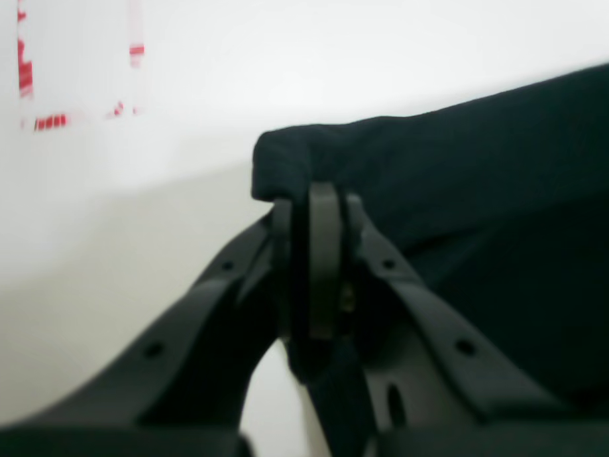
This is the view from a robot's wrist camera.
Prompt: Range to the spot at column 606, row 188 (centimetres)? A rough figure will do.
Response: 15 cm

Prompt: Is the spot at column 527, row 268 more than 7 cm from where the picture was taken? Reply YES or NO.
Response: YES

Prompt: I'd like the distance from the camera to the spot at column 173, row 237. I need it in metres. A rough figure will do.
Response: 0.20 m

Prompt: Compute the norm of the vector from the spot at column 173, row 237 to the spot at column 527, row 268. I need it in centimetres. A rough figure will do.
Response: 18 cm

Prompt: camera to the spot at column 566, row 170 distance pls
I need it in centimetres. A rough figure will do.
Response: 16 cm

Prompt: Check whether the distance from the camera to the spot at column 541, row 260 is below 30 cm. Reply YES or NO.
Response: YES

